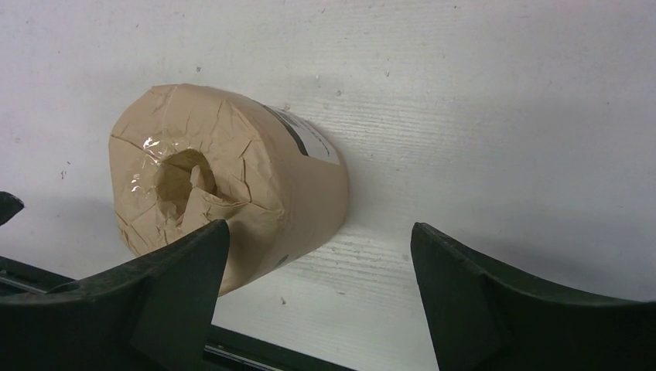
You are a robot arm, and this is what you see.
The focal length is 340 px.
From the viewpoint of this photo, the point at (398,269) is 0.240 metres away.
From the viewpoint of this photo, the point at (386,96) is 0.239 metres away.
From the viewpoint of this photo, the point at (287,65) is 0.264 metres away.
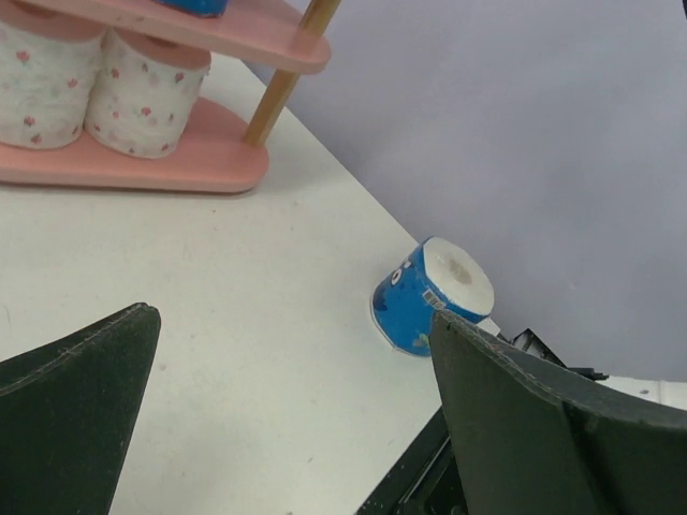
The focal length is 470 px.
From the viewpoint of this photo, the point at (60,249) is 0.397 metres away.
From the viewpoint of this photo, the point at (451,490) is 0.455 metres away.
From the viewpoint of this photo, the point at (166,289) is 0.433 metres away.
